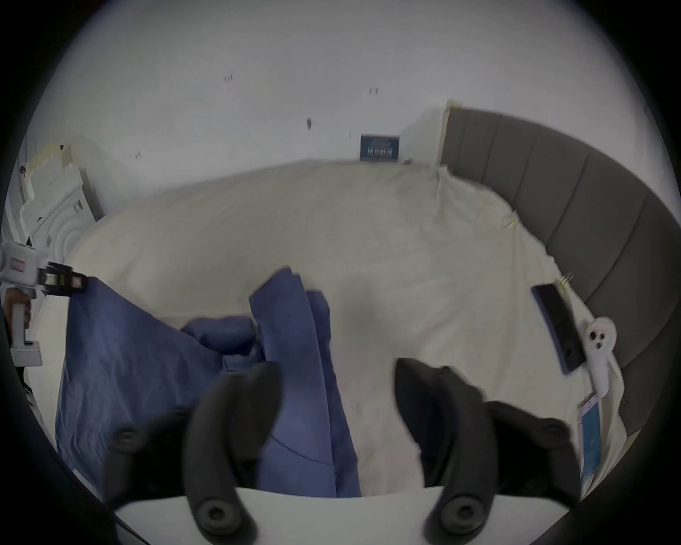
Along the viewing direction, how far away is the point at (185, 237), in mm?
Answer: 367
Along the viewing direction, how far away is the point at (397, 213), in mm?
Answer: 400
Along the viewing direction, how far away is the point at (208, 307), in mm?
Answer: 241
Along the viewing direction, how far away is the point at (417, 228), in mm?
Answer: 358
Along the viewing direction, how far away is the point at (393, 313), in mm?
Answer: 235
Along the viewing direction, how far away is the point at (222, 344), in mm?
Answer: 183
